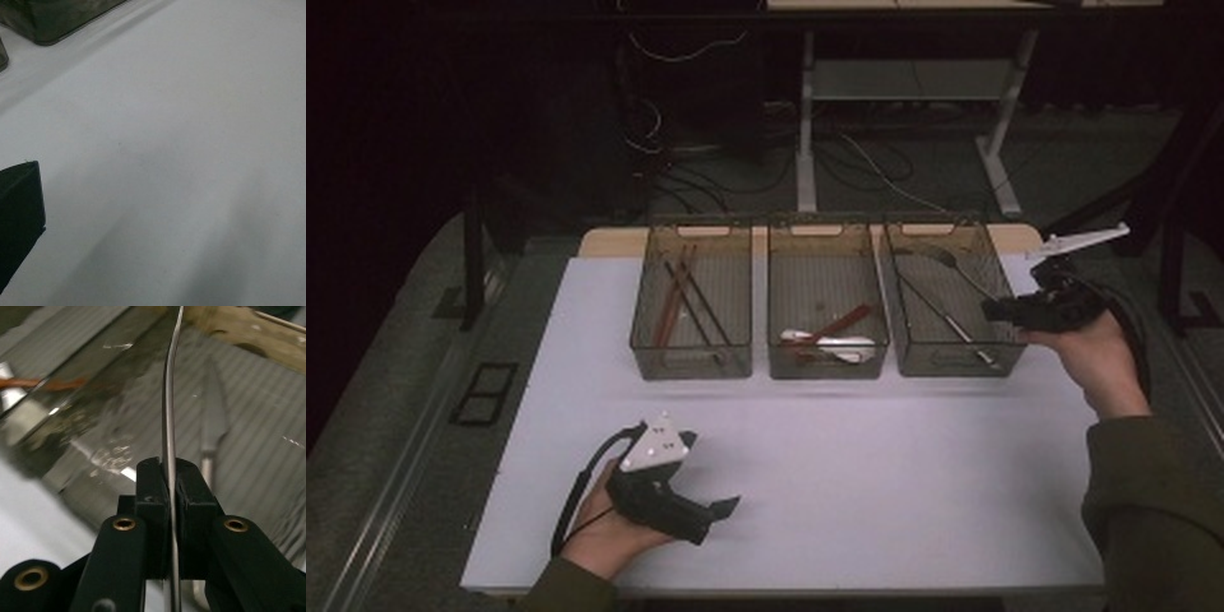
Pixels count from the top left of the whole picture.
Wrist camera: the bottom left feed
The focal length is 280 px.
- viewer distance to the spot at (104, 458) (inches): 9.3
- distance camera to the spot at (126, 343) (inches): 9.1
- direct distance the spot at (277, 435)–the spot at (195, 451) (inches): 2.9
